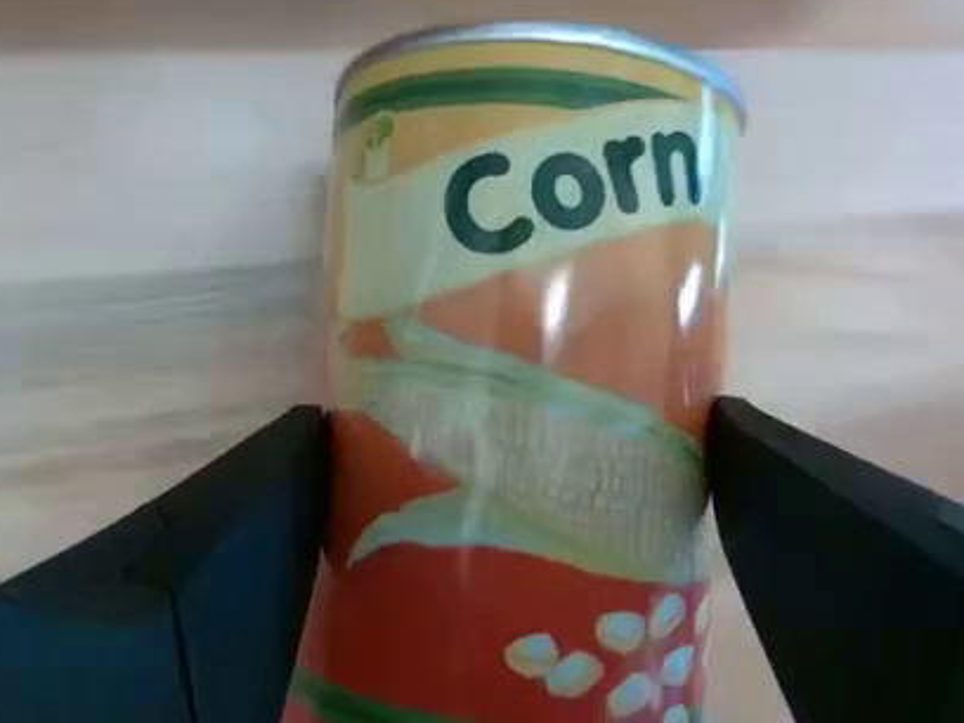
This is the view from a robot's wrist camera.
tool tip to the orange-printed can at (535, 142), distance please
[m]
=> About 0.04 meters.
